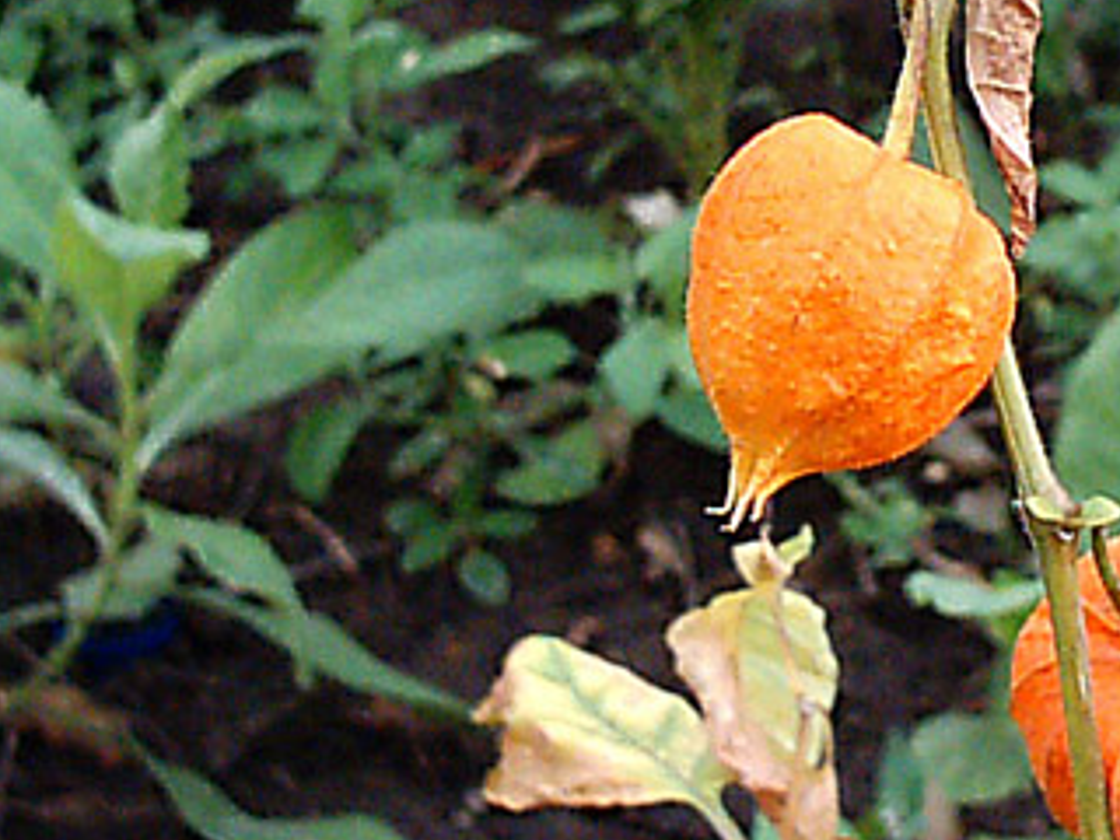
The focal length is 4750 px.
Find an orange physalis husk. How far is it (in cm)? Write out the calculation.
Position in the image: (838, 306)
Edges: (757, 512), (873, 141)
Span in the image = sqrt((873 - 757)**2 + (512 - 141)**2) = 389 px
True span ~ 5.7 cm
Distance = focal length * true span / span in the image = 4750 * 5.7 / 389 = 69.6 cm
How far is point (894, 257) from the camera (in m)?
0.69
